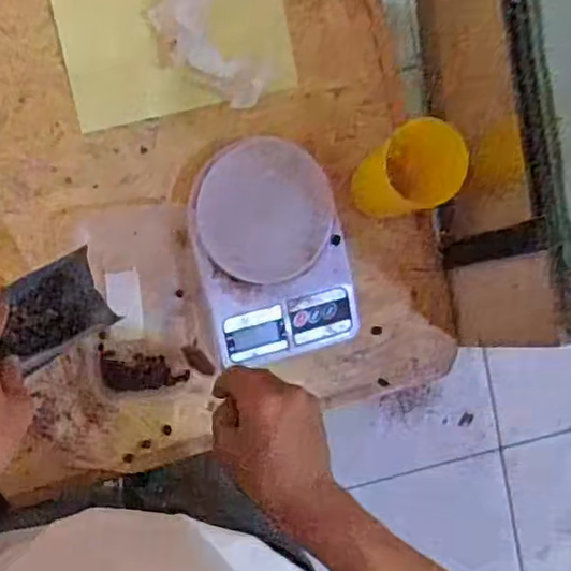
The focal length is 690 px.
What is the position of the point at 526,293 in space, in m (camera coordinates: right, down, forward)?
(0.198, 0.014, 0.655)

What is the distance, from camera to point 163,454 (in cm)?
65.2

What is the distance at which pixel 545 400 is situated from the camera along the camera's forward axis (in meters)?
1.680

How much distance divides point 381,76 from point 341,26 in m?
0.059

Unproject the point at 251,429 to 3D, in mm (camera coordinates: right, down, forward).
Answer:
(-24, 102, 483)

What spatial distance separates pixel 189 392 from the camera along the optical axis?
2.162 ft

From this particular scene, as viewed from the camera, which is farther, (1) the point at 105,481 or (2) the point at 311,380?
(2) the point at 311,380

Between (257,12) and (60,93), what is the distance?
0.198 metres

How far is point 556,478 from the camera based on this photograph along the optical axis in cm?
164.2

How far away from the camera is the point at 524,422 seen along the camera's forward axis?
5.512 feet

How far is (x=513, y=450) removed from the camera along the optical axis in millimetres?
1660

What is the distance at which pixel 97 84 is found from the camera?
2.193ft

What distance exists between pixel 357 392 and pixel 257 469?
0.261 m

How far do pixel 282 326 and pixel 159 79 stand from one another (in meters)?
0.257

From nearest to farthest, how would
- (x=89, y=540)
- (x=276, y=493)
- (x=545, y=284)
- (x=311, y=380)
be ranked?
1. (x=89, y=540)
2. (x=276, y=493)
3. (x=545, y=284)
4. (x=311, y=380)

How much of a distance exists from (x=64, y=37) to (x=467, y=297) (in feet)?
1.484

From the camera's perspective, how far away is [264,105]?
0.704 meters

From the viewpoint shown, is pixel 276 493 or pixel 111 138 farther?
pixel 111 138

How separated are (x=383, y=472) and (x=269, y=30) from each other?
1053 millimetres

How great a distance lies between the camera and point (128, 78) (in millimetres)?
678

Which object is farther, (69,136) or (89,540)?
(69,136)

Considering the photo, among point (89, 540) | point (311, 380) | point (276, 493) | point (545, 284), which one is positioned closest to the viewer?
point (89, 540)

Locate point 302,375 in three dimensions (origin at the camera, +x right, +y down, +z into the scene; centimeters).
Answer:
(1.5, 9.1, 69.6)
